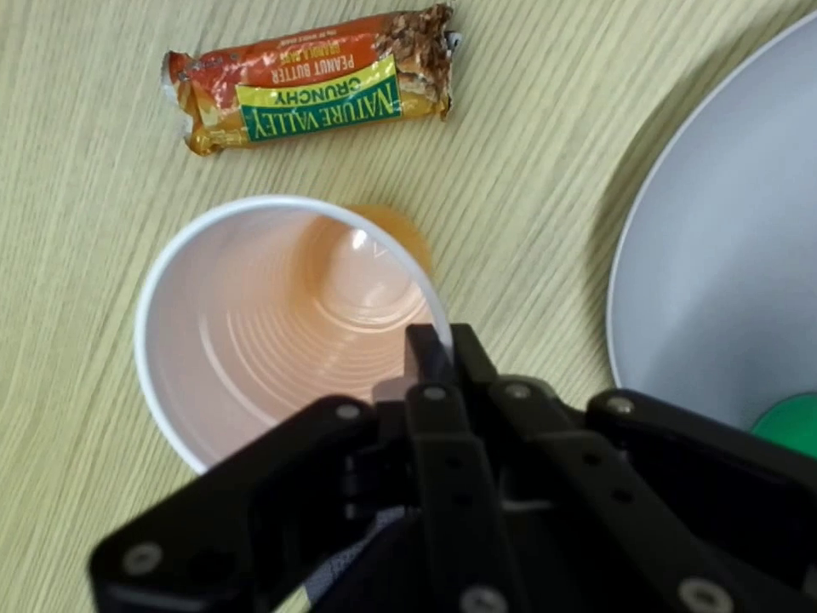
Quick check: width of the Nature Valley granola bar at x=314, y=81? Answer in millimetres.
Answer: roughly 41 millimetres
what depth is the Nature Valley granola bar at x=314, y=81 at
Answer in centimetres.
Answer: roughly 26 centimetres
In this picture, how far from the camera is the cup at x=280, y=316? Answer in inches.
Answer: roughly 10 inches
